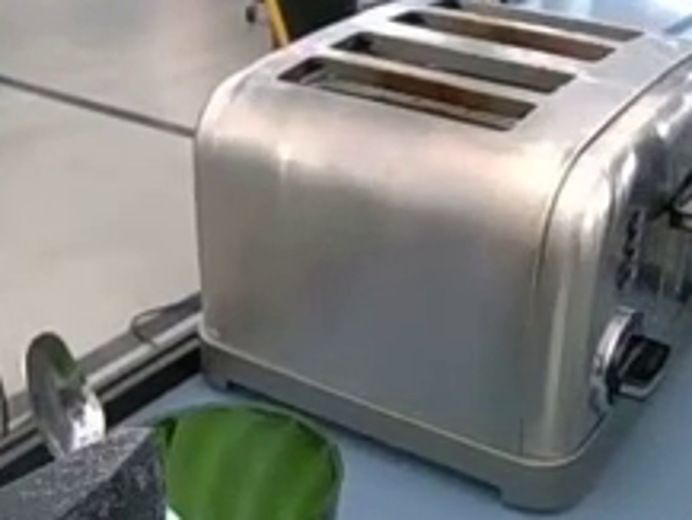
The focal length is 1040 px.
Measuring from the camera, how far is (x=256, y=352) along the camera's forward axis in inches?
24.25

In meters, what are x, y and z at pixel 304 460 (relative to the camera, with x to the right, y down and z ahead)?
(-0.016, 0.080, 0.413)

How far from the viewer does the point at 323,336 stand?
0.58m

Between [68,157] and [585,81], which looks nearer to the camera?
[585,81]

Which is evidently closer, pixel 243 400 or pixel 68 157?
pixel 243 400

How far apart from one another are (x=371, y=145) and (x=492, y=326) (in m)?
0.11

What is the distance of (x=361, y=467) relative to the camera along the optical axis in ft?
1.90

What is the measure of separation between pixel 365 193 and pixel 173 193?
112.71 inches

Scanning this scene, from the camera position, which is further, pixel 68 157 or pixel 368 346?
pixel 68 157

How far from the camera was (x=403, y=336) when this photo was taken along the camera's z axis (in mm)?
546

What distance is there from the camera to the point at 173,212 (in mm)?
3178

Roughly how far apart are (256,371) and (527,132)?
224 millimetres

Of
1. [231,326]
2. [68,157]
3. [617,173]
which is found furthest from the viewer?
[68,157]

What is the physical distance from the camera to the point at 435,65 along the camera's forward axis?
609mm

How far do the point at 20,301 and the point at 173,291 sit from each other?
376 mm

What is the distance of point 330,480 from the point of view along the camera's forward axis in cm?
39.6

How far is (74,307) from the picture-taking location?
265.5 centimetres

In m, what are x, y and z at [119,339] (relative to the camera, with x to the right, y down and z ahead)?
(-0.533, 0.192, 2.506)

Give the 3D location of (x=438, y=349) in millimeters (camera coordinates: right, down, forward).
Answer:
(49, 47, 536)

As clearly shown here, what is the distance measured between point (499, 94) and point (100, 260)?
8.037 feet

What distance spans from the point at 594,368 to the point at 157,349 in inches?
11.01

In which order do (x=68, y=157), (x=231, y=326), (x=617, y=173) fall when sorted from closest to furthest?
1. (x=617, y=173)
2. (x=231, y=326)
3. (x=68, y=157)

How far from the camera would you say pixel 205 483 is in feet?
1.37
